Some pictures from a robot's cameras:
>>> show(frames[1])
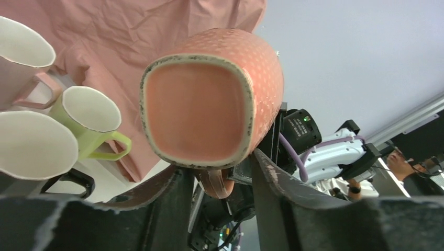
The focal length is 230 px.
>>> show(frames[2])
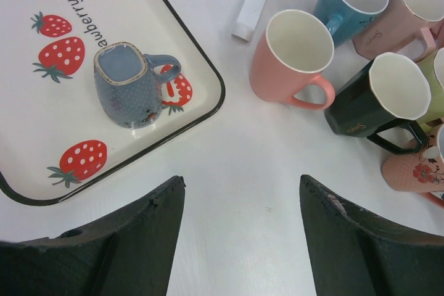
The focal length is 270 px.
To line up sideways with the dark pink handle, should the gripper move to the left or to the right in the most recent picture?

right

